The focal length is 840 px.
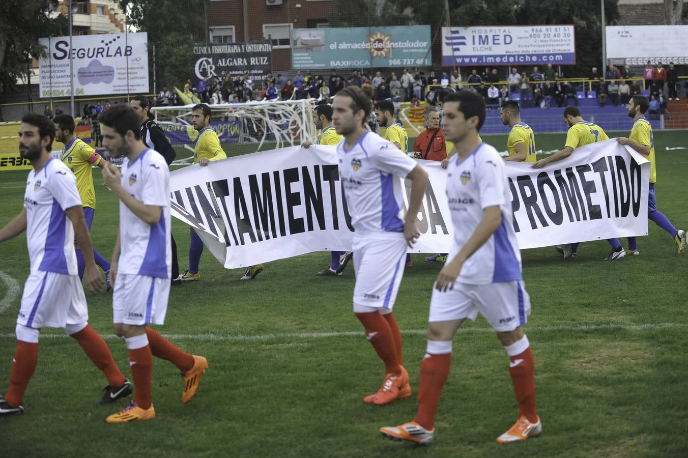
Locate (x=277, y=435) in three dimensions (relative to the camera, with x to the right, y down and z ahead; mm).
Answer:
(-397, 1236, 5020)

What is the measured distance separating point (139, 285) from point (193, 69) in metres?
33.4

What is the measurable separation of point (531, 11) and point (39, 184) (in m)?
52.7

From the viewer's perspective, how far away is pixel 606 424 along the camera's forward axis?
5.02 meters

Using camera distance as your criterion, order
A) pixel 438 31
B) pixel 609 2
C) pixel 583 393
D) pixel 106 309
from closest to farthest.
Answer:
pixel 583 393 < pixel 106 309 < pixel 438 31 < pixel 609 2

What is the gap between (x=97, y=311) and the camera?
28.3ft

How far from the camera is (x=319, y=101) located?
103 ft

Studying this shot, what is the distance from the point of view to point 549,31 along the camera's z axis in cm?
4369

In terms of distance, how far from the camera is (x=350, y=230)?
32.1 feet

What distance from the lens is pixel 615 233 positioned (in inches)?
409

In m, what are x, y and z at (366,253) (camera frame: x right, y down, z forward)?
(0.15, 0.16, 5.48)

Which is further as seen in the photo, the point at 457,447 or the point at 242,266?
the point at 242,266

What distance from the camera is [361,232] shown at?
558 cm

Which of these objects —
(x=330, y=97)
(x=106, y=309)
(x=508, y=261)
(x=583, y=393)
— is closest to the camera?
(x=508, y=261)

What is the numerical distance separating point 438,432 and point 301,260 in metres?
6.88

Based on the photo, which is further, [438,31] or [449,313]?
[438,31]

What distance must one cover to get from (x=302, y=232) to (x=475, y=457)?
5.54m

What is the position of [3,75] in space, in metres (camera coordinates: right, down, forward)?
(-16.55, -7.49, 40.88)

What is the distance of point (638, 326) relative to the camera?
23.8 feet

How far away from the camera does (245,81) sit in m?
36.9

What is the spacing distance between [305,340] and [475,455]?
284cm

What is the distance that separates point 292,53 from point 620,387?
36492mm
